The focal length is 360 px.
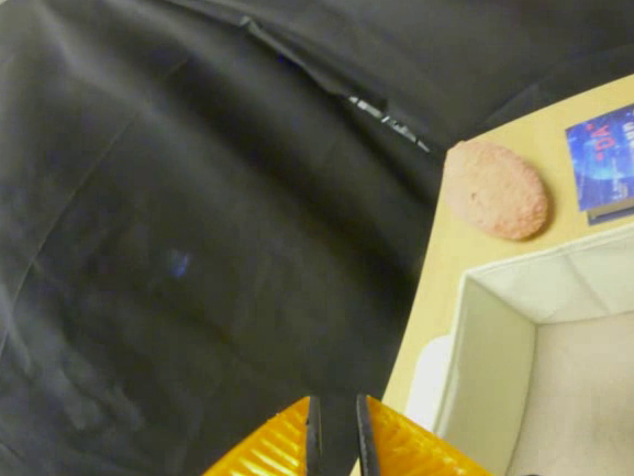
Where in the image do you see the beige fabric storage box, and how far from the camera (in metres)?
[580, 368], 0.271 metres

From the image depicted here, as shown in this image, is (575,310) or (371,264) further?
(371,264)

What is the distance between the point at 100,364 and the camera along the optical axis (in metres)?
0.47

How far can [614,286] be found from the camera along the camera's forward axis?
9.09 inches

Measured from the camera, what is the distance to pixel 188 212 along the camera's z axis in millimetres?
595

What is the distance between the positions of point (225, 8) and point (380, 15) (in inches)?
13.63

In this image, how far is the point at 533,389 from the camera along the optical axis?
1.002 feet

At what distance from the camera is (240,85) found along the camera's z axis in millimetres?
673

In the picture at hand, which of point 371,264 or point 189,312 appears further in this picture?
point 371,264

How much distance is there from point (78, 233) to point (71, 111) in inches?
10.60

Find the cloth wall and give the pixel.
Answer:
(119, 269)

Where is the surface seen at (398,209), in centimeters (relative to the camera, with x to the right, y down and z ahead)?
(17.9, -7.4, 78.1)

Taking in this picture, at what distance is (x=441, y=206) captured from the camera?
0.69 metres

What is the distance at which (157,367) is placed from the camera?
51.7cm

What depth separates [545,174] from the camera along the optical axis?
1.548 feet

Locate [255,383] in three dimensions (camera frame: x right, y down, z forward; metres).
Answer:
(-0.112, 0.291, 0.582)

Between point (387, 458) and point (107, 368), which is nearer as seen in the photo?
point (387, 458)

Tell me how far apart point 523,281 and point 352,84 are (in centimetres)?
66.7

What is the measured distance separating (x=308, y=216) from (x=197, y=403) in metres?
0.44
